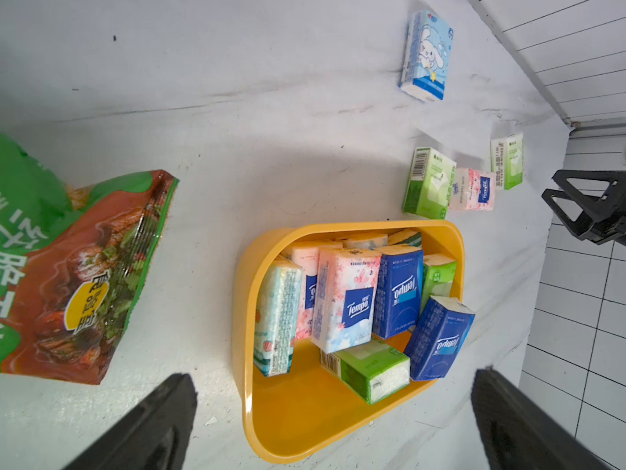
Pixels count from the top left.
(1) L/R offset to the yellow storage box at 300,417 from the tips, in centimeters?
Solution: left 2.1 centimeters
(2) Compute the distance along the gripper's forward axis from the finger tips to the yellow storage box at 300,417. I need it in centimeters.
Solution: 8.5 centimeters
(3) What's the left-right separation from the fingertips to the green-and-orange snack bag at 4,248, in centimeters?
Solution: left 12.5 centimeters
(4) up or down, end-effector frame, gripper line to the green-and-orange snack bag at 4,248, how far
I need it in centimeters.
Solution: up 2.5 centimeters
(5) Depth reading at the green-and-orange snack bag at 4,248, in centimeters?
Solution: 11.5 centimeters
(6) On the wrist camera, does the arm need to shift up or down to be pointed dead at the yellow storage box at 300,417?
Solution: down
